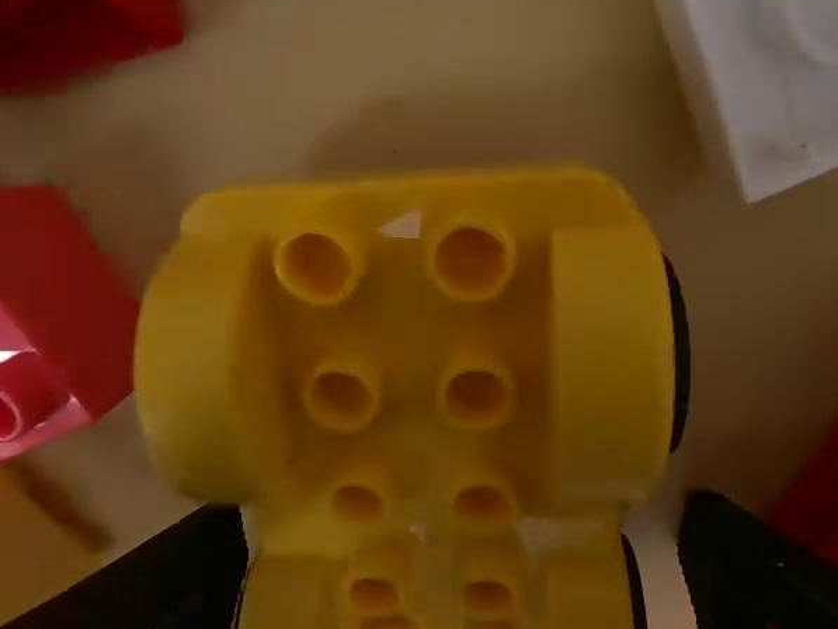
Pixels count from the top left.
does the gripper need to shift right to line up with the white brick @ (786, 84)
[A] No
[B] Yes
[B] Yes
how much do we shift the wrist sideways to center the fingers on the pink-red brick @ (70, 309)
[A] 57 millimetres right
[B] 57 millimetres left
[B] 57 millimetres left
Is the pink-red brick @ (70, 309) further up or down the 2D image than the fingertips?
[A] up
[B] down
[A] up
